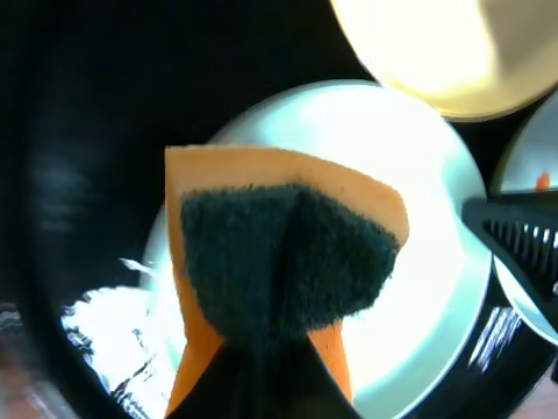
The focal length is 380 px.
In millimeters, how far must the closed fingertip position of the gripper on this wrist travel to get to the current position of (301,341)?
18

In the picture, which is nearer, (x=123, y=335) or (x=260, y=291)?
(x=260, y=291)

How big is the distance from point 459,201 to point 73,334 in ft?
0.670

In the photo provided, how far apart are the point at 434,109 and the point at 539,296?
0.098m

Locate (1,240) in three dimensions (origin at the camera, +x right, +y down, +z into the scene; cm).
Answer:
(-10.8, 1.2, 14.2)

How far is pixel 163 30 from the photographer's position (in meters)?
0.151

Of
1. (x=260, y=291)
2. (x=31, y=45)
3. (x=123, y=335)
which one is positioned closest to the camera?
(x=260, y=291)

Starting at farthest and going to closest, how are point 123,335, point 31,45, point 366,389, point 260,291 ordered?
point 366,389 > point 123,335 > point 31,45 > point 260,291

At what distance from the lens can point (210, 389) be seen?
0.061 meters

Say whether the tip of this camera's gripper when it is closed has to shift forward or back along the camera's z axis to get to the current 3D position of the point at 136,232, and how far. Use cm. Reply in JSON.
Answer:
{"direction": "forward", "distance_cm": 6.7}

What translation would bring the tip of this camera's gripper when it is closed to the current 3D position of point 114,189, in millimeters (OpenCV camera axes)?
(-65, -42, 60)

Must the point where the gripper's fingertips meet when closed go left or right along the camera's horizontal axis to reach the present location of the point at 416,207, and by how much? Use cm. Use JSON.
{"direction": "right", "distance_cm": 7.8}

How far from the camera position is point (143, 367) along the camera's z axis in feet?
0.569

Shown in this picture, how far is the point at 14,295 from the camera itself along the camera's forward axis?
0.148 meters

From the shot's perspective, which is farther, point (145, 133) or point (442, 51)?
point (442, 51)

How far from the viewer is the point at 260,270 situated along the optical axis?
2.83 inches

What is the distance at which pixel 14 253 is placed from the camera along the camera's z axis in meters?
0.145

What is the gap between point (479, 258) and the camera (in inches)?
8.87

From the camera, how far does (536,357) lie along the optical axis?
283mm

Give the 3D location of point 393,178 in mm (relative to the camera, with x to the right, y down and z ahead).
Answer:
(59, -16, 197)

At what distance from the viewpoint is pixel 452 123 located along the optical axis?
0.695 ft

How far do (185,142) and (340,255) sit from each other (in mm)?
109

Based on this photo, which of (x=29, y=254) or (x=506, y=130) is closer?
(x=29, y=254)

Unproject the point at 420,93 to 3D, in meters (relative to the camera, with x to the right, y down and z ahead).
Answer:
(0.071, -0.058, 0.192)

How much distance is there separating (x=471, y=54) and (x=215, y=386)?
0.685 ft

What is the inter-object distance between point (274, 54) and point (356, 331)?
0.495 ft

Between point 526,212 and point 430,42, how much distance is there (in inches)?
3.69
